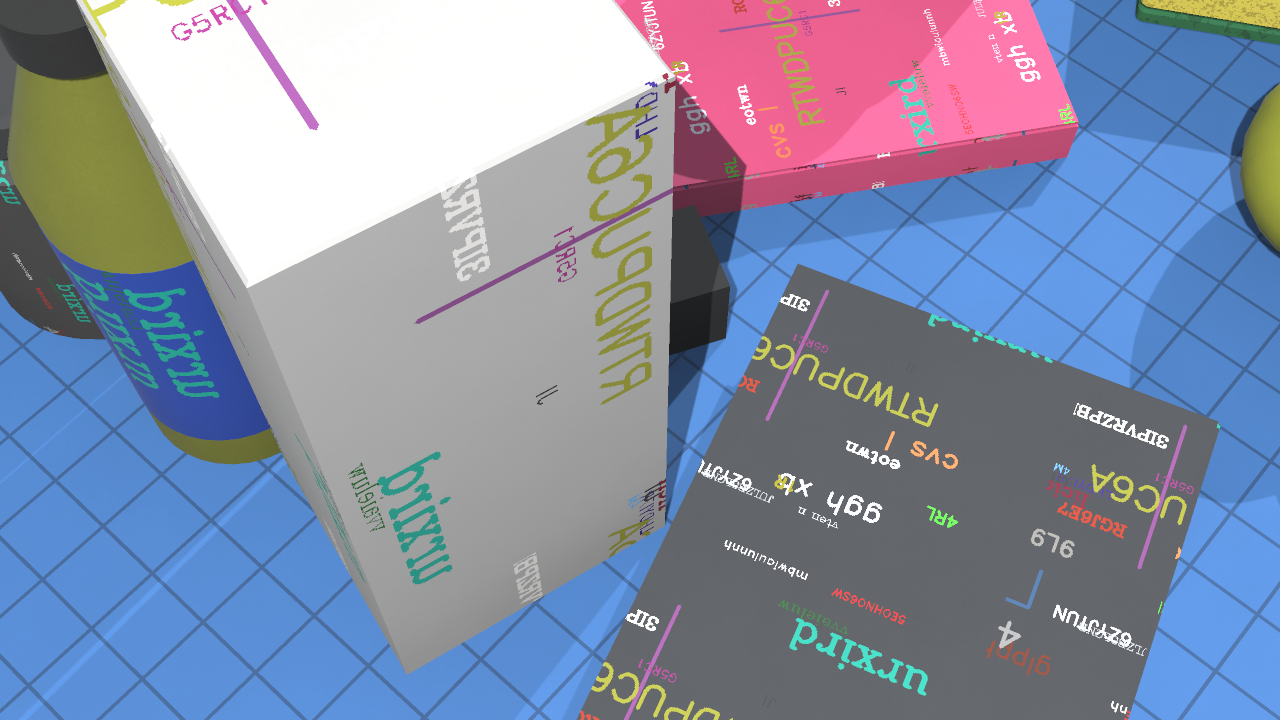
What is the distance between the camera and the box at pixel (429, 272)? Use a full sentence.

Relative to the camera, the box at pixel (429, 272) sits at a depth of 0.273 metres.

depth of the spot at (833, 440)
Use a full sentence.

The camera is separated from the spot at (833, 440) by 0.422 metres.

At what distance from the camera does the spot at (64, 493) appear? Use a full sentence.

Measured from the camera, the spot at (64, 493) is 0.440 metres away.

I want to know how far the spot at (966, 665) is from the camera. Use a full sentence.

Along the camera's viewing axis, the spot at (966, 665) is 0.392 metres out.

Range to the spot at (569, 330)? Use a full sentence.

Seen from the camera, the spot at (569, 330) lies at a depth of 0.317 metres.

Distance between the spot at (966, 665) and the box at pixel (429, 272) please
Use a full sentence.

The box at pixel (429, 272) lies at a distance from the spot at (966, 665) of about 0.188 metres.

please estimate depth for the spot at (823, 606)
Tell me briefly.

The depth of the spot at (823, 606) is 0.399 metres.

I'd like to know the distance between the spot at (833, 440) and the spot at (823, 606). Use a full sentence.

The distance separating the spot at (833, 440) and the spot at (823, 606) is roughly 0.046 metres.

